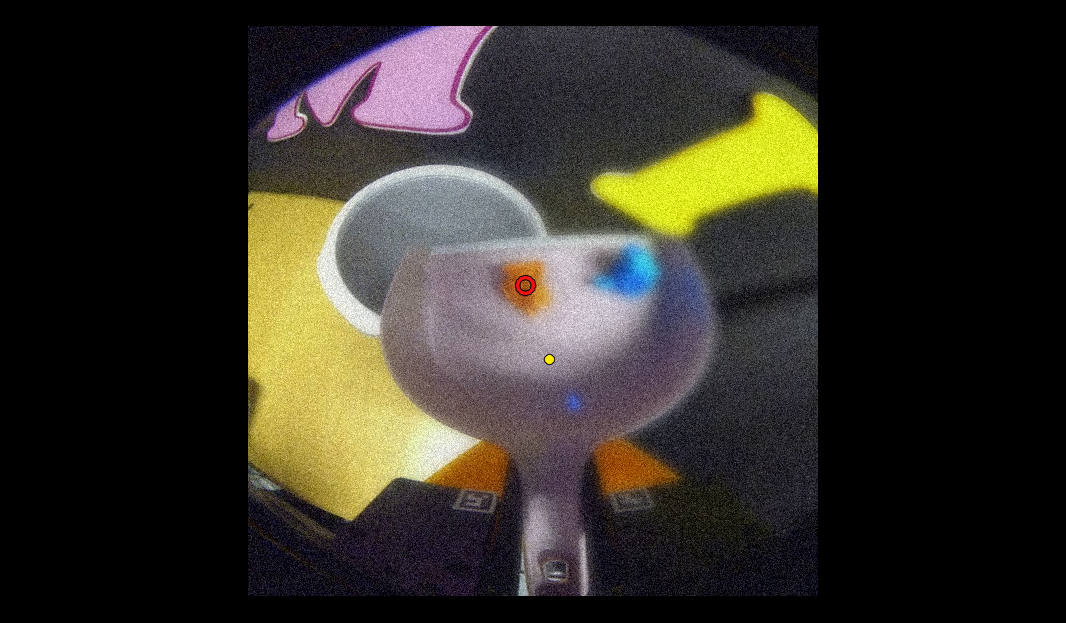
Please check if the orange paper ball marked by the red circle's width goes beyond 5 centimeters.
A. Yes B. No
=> B. No
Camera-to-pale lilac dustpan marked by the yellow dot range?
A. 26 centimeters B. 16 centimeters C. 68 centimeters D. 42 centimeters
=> B. 16 centimeters
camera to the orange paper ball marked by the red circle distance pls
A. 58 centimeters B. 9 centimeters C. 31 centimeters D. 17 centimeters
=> D. 17 centimeters
